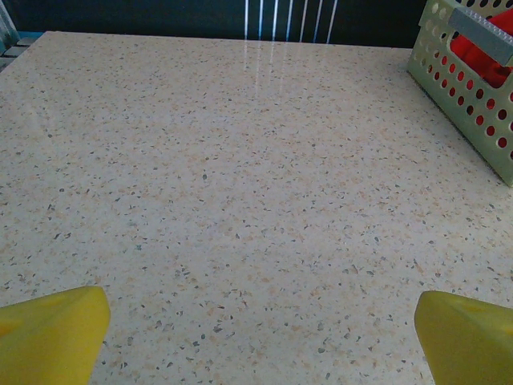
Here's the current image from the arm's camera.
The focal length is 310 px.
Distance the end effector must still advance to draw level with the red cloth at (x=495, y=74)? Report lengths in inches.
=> 7.7 inches
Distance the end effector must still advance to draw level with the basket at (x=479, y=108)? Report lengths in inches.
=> 7.7 inches
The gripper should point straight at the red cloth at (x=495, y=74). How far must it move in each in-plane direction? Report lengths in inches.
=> 7.3 inches to the right, then 1.8 inches up
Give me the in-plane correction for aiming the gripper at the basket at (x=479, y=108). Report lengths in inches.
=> 7.1 inches to the right, then 0.7 inches up
